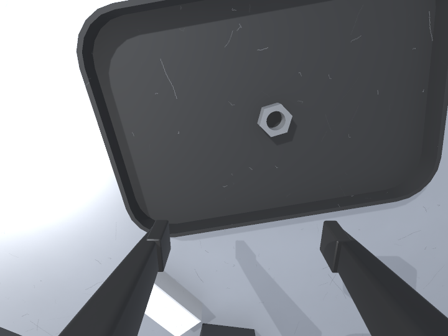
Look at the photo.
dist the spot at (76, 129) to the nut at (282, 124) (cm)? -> 14.3 cm.
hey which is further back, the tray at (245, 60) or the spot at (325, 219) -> The spot at (325, 219).
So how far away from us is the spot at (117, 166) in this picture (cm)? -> 17.3 cm.
